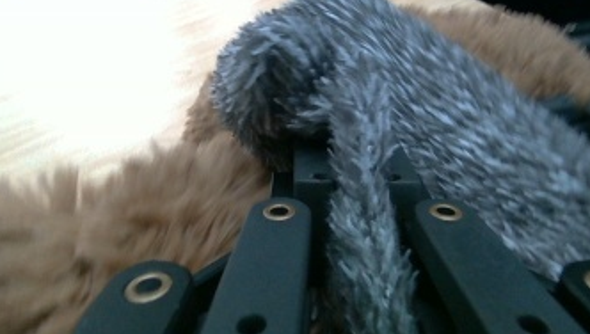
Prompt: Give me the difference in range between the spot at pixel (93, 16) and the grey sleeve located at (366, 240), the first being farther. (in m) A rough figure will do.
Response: 0.27 m.

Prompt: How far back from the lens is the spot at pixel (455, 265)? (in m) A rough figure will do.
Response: 0.06 m.

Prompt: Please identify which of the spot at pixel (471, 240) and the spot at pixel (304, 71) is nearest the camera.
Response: The spot at pixel (471, 240).

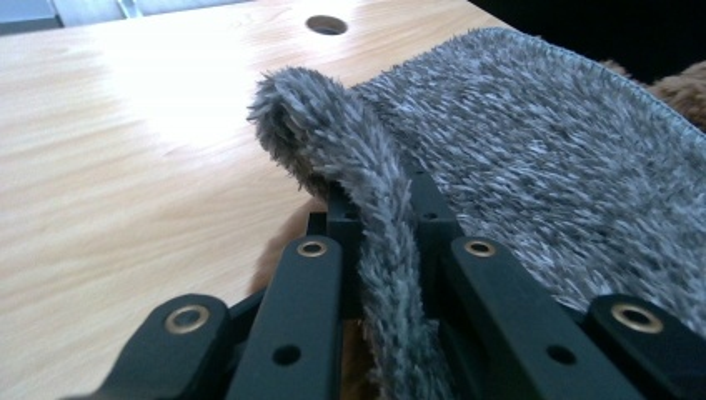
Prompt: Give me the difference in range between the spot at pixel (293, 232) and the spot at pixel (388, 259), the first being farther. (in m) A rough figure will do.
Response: 0.15 m.

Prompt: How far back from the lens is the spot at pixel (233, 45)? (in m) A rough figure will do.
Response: 0.37 m.

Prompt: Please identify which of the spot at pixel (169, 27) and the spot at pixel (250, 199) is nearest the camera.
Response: The spot at pixel (250, 199).

